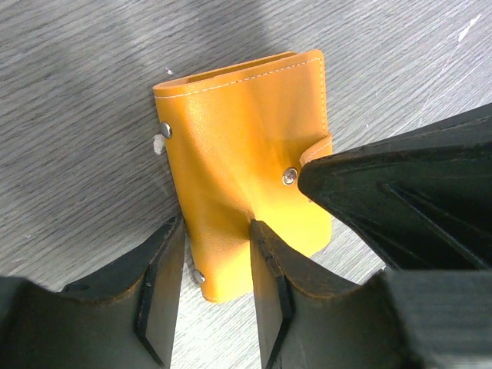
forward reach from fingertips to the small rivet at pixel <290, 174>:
2.0 cm
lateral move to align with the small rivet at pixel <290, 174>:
right 3.5 cm
